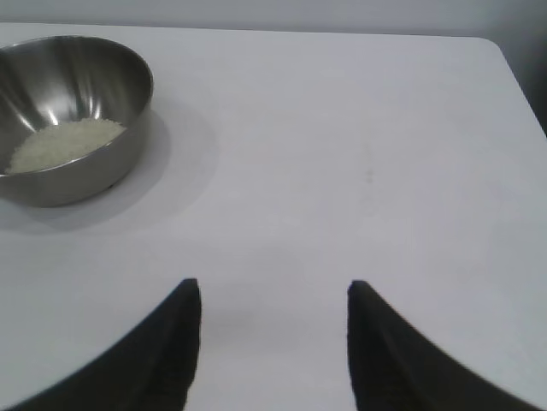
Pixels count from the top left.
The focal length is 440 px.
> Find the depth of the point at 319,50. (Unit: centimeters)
64.2cm
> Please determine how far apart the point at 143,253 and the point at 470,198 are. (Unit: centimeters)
32.6cm
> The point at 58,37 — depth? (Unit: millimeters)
513mm
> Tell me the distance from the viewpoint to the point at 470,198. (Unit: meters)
0.446m
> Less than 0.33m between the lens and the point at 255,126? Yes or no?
No
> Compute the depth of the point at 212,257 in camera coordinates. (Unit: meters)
0.404m
